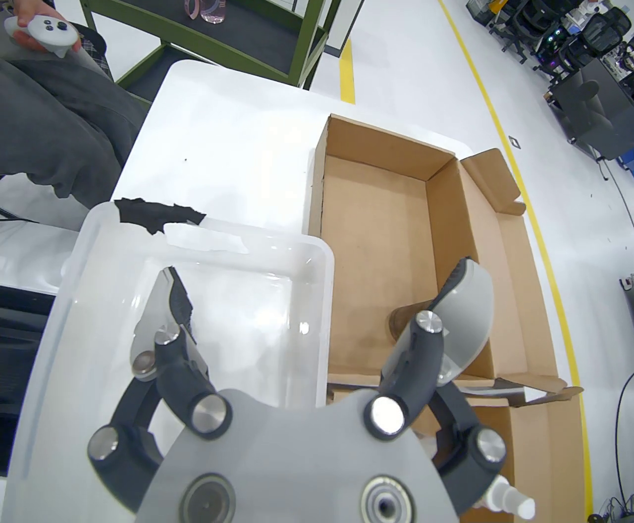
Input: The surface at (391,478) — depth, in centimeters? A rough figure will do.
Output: 5 cm
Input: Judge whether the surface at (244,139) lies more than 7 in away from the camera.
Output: yes
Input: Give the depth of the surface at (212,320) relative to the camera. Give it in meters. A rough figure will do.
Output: 0.26 m
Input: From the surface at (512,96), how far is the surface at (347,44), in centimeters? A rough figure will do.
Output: 200 cm
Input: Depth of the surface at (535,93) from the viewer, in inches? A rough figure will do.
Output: 106 in
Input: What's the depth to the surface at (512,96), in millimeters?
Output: 2336 mm
